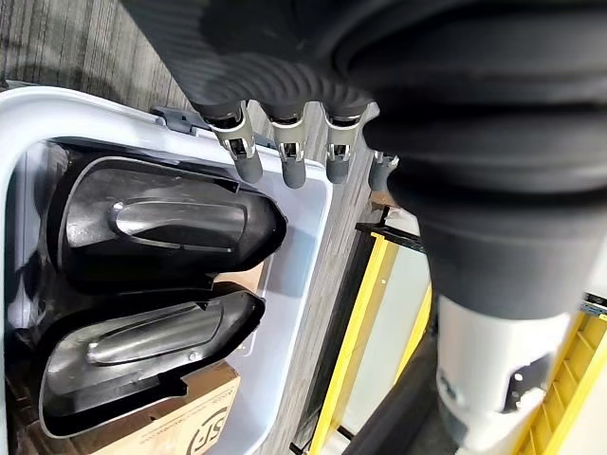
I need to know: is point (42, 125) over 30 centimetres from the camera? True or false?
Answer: false
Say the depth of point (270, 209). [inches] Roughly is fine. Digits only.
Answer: 19
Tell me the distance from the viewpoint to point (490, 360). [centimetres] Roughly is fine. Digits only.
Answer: 6
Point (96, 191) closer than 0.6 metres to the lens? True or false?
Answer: true
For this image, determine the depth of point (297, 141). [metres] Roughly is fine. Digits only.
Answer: 0.16
